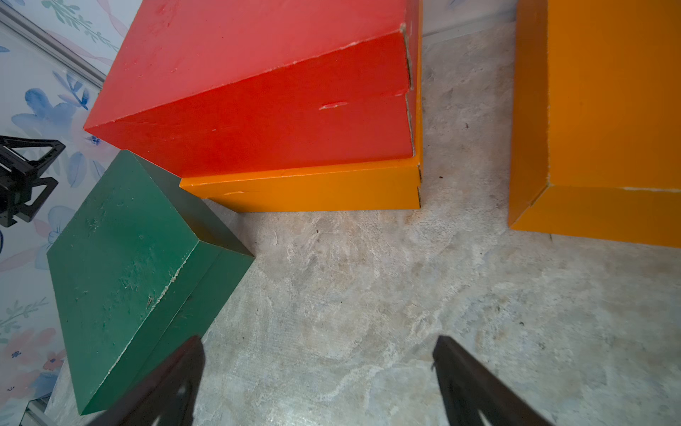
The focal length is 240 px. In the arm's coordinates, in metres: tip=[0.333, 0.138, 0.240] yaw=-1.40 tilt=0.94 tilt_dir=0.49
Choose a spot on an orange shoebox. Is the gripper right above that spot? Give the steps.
Orange shoebox: pixel (597, 148)
Where the gripper would land: (400, 332)
Gap right in the picture ≈ 0.163 m
Gap up in the picture ≈ 0.116 m
Picture right, in the arm's axes = (cos(yaw), sin(yaw)) = (cos(-1.40), sin(-1.40)) = (0.170, -0.985)
Picture up, in the arm's axes = (-sin(yaw), cos(yaw)) = (0.985, 0.170)
Move = gap right × picture right + gap up × picture up = 0.163 × (0.170, -0.985) + 0.116 × (0.985, 0.170) = (0.142, -0.141) m
Target = tip + move = (0.333, 0.138) + (0.142, -0.141) = (0.475, -0.003) m
Length of the move = √(0.142² + (-0.141)²) = 0.200 m
Lined up (within 0.02 m)? 0.200 ≥ 0.02, so no
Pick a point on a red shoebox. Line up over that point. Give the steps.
Red shoebox: pixel (242, 85)
Where the gripper would land: (400, 332)
Gap right in the picture ≈ -0.060 m
Gap up in the picture ≈ 0.151 m
Picture right, in the arm's axes = (cos(yaw), sin(yaw)) = (cos(-1.40), sin(-1.40)) = (0.170, -0.985)
Picture up, in the arm's axes = (-sin(yaw), cos(yaw)) = (0.985, 0.170)
Move = gap right × picture right + gap up × picture up = -0.060 × (0.170, -0.985) + 0.151 × (0.985, 0.170) = (0.139, 0.085) m
Target = tip + move = (0.333, 0.138) + (0.139, 0.085) = (0.472, 0.223) m
Length of the move = √(0.139² + 0.085²) = 0.163 m
Already lined up (within 0.02 m)? 0.163 ≥ 0.02, so no
